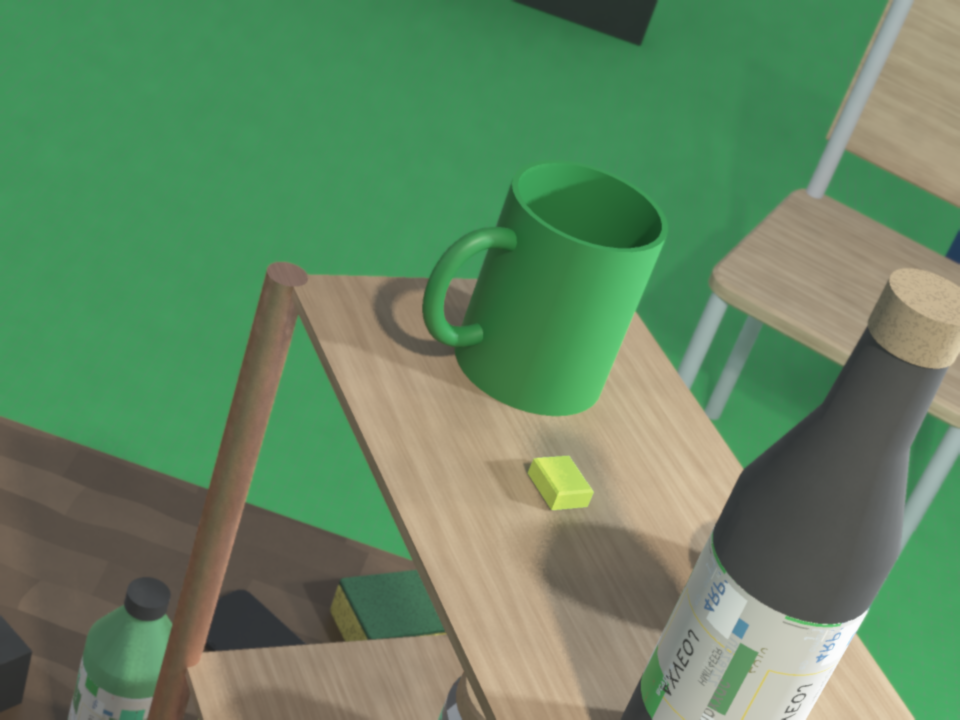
Who's farther from the camera here, the block located at [560, 482] or point [141, 681]?
Options: point [141, 681] | the block located at [560, 482]
Answer:
point [141, 681]
0.93 metres: is the bottle located at [124, 656] farther than that from the camera?
Options: No | Yes
Answer:
Yes
the depth at point [238, 34]?
Options: 1.11 metres | 2.03 metres | 3.71 metres
Answer:
3.71 metres
Is point [385, 581] nearer the camera than the mug located at [550, 286] is?
Options: Yes | No
Answer:
No
Which lies at the greater depth: point [533, 3] or point [626, 239]?
Options: point [626, 239] | point [533, 3]
Answer:
point [533, 3]
How far is point [825, 373] from me, looking through this camera?
Options: 6.31 metres | 3.30 metres | 1.73 metres
Answer:
3.30 metres
